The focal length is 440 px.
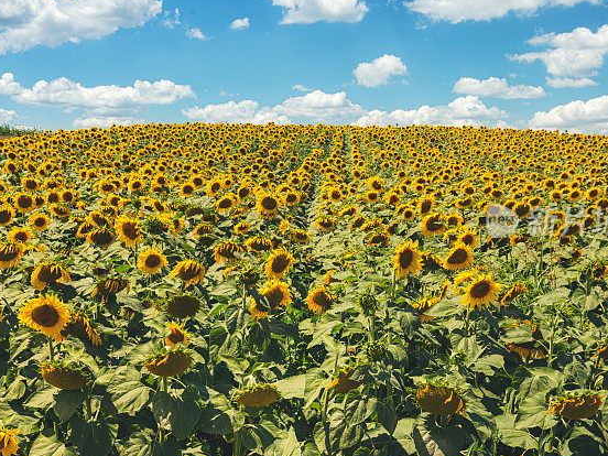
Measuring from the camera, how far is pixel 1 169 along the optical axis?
1363 cm

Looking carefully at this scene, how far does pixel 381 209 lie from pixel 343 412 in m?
6.79

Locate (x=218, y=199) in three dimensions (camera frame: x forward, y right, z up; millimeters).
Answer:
(7650, -1498, 494)

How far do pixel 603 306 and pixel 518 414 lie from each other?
7.30 ft

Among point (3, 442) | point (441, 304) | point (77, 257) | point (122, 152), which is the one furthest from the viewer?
point (122, 152)

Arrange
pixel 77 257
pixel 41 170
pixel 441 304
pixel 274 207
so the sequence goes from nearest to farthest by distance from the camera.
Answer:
pixel 441 304, pixel 77 257, pixel 274 207, pixel 41 170

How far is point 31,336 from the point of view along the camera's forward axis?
2.93 m

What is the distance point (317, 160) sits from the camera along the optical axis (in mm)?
18062

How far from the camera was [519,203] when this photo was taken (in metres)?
8.72

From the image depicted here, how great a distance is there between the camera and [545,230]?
318 inches

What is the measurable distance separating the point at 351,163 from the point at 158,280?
13513 mm

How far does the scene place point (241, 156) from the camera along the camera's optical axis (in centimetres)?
1751

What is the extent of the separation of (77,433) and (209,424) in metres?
0.77

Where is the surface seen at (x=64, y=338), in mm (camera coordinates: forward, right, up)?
(2930, -1617, -746)

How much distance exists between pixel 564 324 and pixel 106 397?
13.9 feet

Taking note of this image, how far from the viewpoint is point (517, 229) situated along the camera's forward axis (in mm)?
8071

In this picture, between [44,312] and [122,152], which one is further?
[122,152]

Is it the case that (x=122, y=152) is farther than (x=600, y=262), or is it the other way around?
(x=122, y=152)

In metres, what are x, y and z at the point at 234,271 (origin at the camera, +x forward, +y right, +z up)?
(4.22, -0.68, -0.42)

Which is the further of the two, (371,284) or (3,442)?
(371,284)

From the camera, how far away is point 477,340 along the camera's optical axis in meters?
3.47

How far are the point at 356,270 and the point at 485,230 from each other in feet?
14.1

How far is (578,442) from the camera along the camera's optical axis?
309cm
